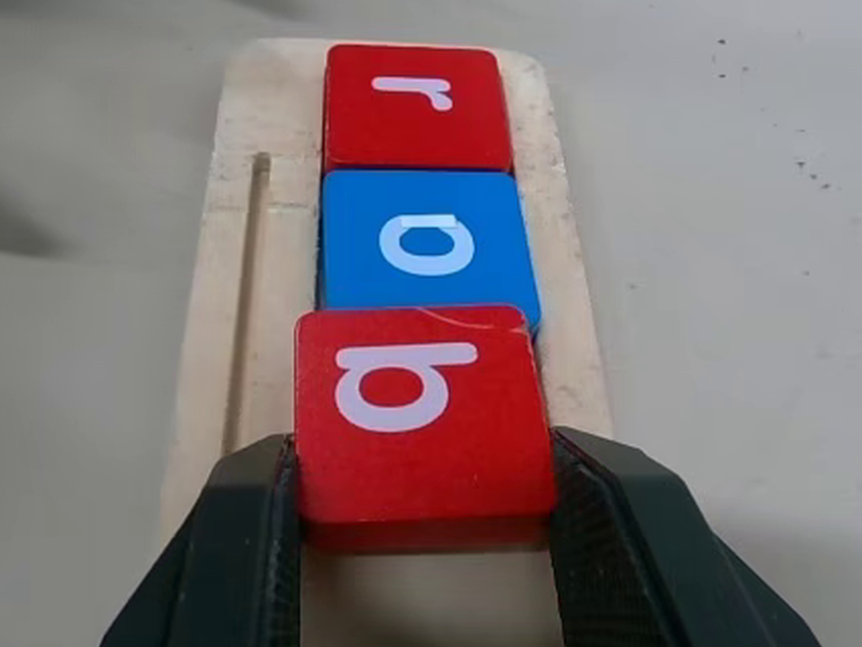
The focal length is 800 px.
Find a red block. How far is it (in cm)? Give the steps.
Position in the image: (402, 106)
Edges: (325, 107), (503, 109)
Size in pixels = sqrt((503 - 325)**2 + (109 - 107)**2) = 178 px
True size ~ 3.0 cm
Depth = focal length * true size / size in pixels = 800 * 3.0 / 178 = 13.5 cm
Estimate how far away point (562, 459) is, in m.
0.089
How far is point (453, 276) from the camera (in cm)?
11.5
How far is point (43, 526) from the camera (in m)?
0.101
